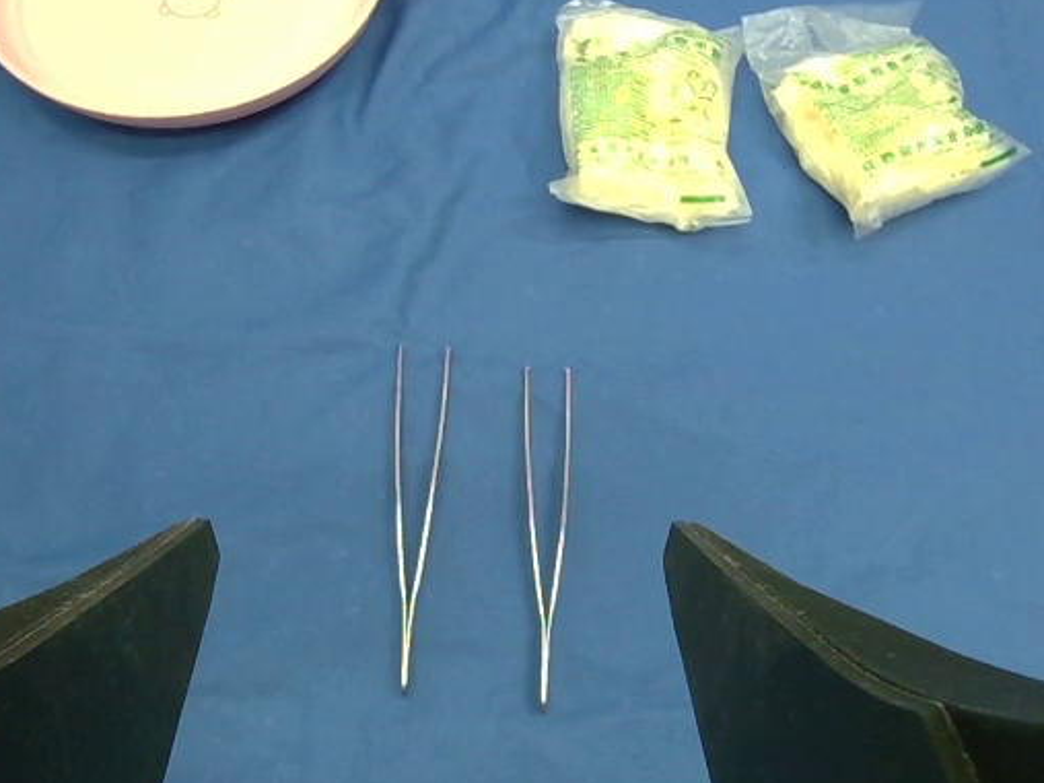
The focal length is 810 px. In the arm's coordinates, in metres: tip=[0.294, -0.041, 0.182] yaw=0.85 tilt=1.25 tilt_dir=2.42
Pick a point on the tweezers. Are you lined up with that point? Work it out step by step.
Tweezers: pixel (400, 551)
Where the gripper would land if lowered vertically: (452, 650)
Error right in the picture ≈ -0.020 m
Error up in the picture ≈ 0.036 m
Picture right, in the arm's axes = (cos(yaw), sin(yaw)) = (cos(0.85), sin(0.85)) = (0.660, 0.751)
Picture up, in the arm's axes = (-sin(yaw), cos(yaw)) = (-0.751, 0.660)
Move = error right · picture right + error up · picture up = -0.020 · (0.660, 0.751) + 0.036 · (-0.751, 0.660) = (-0.040, 0.009) m
Goal = tip + move = (0.294, -0.041) + (-0.040, 0.009) = (0.254, -0.032) m
Distance to move = √((-0.040)² + 0.009²) = 0.041 m
Lined up (within 0.02 m)? 0.041 ≥ 0.02, so no
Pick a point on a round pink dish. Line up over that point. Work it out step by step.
Round pink dish: pixel (145, 31)
Where the gripper would land if lowered vertically: (452, 650)
Error right in the picture ≈ -0.156 m
Error up in the picture ≈ 0.298 m
Picture right, in the arm's axes = (cos(yaw), sin(yaw)) = (cos(0.85), sin(0.85)) = (0.660, 0.751)
Picture up, in the arm's axes = (-sin(yaw), cos(yaw)) = (-0.751, 0.660)
Move = error right · picture right + error up · picture up = -0.156 · (0.660, 0.751) + 0.298 · (-0.751, 0.660) = (-0.327, 0.080) m
Goal = tip + move = (0.294, -0.041) + (-0.327, 0.080) = (-0.033, 0.039) m
Distance to move = √((-0.327)² + 0.080²) = 0.337 m
Already lined up (within 0.02 m)? 0.337 ≥ 0.02, so no
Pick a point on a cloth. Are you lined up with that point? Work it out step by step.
Cloth: pixel (93, 334)
Where the gripper would land if lowered vertically: (452, 650)
Error right in the picture ≈ -0.153 m
Error up in the picture ≈ 0.129 m
Picture right, in the arm's axes = (cos(yaw), sin(yaw)) = (cos(0.85), sin(0.85)) = (0.660, 0.751)
Picture up, in the arm's axes = (-sin(yaw), cos(yaw)) = (-0.751, 0.660)
Move = error right · picture right + error up · picture up = -0.153 · (0.660, 0.751) + 0.129 · (-0.751, 0.660) = (-0.198, -0.030) m
Goal = tip + move = (0.294, -0.041) + (-0.198, -0.030) = (0.096, -0.071) m
Distance to move = √((-0.198)² + (-0.030)²) = 0.200 m
Lined up (within 0.02 m)? 0.200 ≥ 0.02, so no
